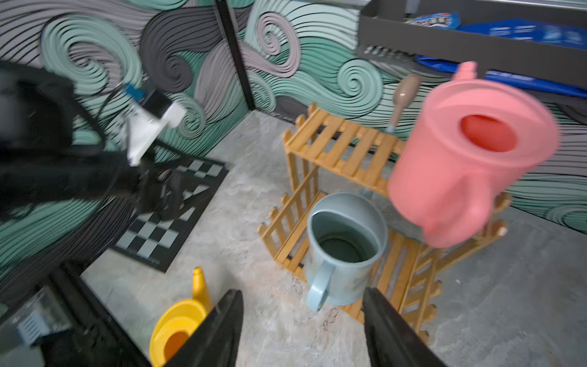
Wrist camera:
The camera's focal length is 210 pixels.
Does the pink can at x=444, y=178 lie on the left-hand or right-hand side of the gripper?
Right.
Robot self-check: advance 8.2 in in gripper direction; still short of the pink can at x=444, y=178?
No.
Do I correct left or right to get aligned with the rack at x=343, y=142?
Right.
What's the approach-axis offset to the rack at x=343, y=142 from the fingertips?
254 mm.
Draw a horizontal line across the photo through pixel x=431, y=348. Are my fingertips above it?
Yes.
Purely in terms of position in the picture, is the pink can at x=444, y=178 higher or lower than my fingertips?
Higher.
